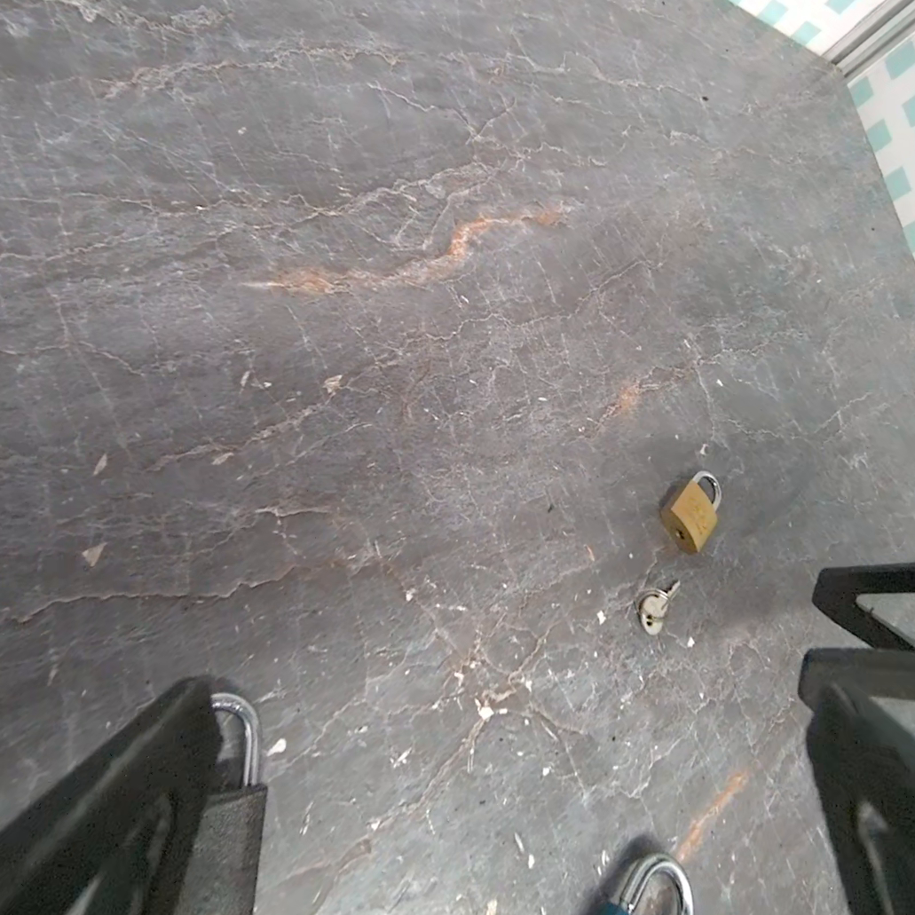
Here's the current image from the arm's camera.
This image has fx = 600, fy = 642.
> How far does the TCP still need to travel forward to reach the level of the black padlock at (235, 819)?
3.3 cm.
> gripper to the gold padlock at (690, 512): go left or go right?
Right.
> how far forward must the claw go to be level with the gold padlock at (690, 512)
16.9 cm.
> What lateral and vertical jog brings the TCP onto the line toward the black padlock at (235, 819)?
7.3 cm left / 8.4 cm down.
